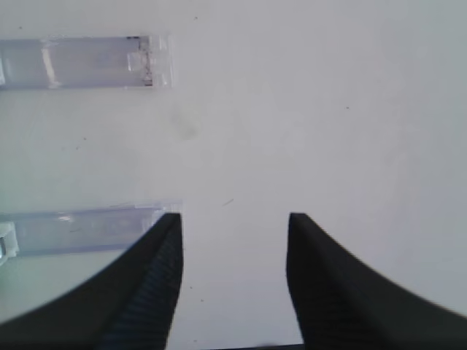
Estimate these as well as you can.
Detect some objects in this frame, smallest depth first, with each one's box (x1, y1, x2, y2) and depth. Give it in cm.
1. clear plastic tube: [0, 35, 173, 90], 25.5 cm
2. clear plastic tube: [0, 202, 180, 257], 28.1 cm

